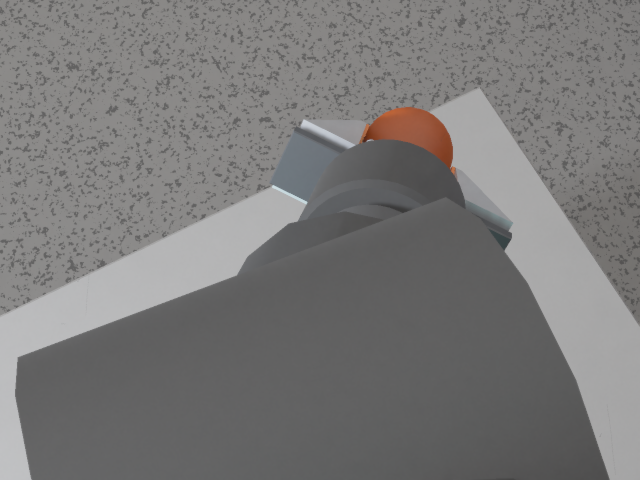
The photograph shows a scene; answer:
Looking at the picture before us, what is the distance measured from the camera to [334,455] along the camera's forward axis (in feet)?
0.685

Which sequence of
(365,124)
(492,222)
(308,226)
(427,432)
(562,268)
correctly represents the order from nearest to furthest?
(427,432) < (308,226) < (492,222) < (365,124) < (562,268)

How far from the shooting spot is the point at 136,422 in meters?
0.212

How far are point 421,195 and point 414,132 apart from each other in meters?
0.100

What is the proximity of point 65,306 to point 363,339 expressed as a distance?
534 millimetres

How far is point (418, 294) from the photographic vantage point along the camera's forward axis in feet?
0.737

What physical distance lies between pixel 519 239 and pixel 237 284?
1.703 feet

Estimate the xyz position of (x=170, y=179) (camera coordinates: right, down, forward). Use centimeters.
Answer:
(-20.1, -8.1, 144.6)

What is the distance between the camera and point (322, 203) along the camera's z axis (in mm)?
358

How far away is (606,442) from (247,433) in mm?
524

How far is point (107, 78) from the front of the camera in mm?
1504

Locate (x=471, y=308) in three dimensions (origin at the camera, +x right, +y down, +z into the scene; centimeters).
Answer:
(3.1, 1.4, 22.0)

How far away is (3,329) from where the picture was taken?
0.715 metres

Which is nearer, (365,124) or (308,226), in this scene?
(308,226)

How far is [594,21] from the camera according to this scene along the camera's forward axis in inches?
60.66

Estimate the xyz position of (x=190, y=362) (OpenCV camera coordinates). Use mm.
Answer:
(-27, 25, 221)

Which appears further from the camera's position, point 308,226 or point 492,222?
point 492,222

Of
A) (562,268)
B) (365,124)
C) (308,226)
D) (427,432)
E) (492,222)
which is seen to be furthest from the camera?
(562,268)

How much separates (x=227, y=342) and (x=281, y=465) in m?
0.030

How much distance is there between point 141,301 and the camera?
28.44 inches

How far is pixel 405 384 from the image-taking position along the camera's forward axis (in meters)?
0.214

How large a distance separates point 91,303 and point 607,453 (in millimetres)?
351

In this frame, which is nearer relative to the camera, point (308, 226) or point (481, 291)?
point (481, 291)
